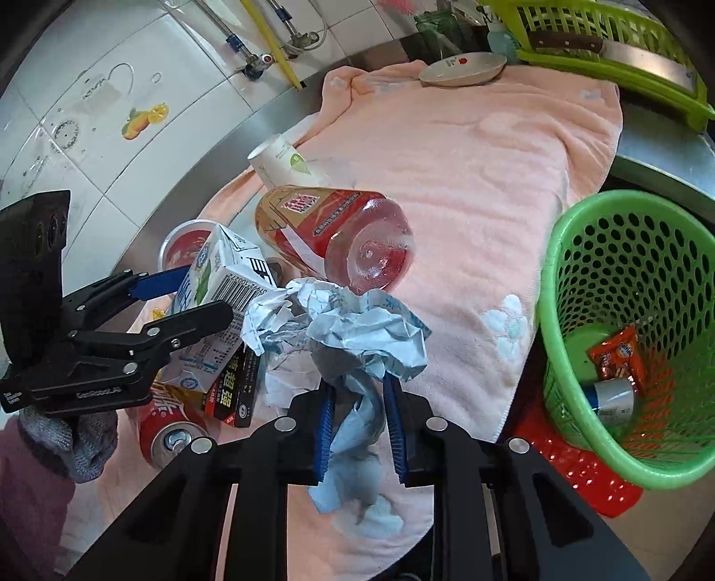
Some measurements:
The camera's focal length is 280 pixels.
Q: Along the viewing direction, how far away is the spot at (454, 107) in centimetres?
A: 30.0 centimetres
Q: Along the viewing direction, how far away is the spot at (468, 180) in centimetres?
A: 21.1 centimetres
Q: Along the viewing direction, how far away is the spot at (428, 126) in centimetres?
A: 29.7 centimetres
